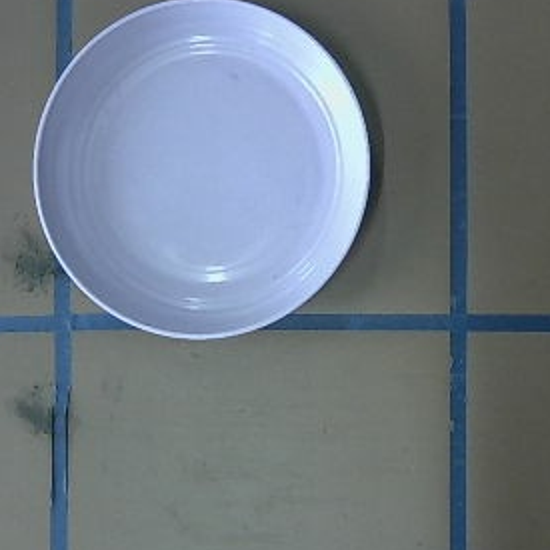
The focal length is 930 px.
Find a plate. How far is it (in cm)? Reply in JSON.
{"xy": [205, 159], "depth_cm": 55.1}
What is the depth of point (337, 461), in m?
0.54
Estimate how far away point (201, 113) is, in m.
0.55
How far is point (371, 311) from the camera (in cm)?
54.2
